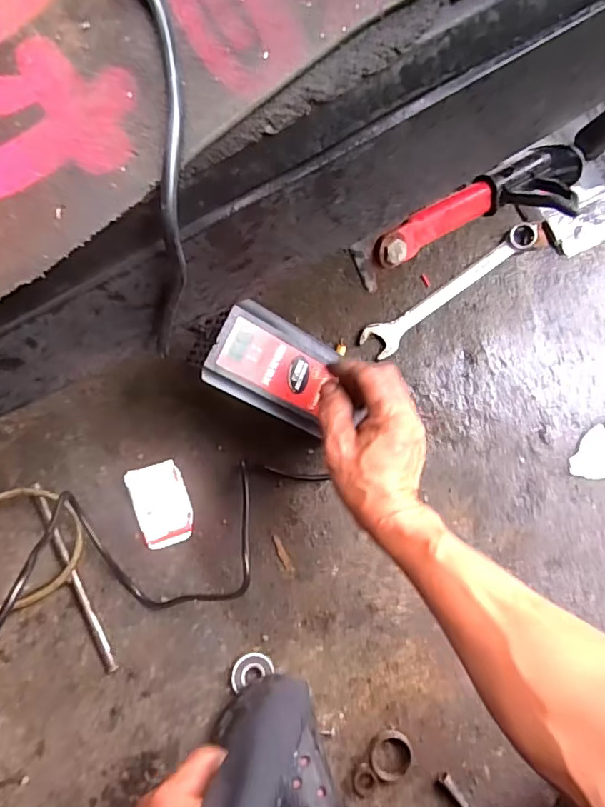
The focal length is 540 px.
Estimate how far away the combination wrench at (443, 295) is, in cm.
59.5
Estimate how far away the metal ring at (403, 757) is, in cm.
52.5
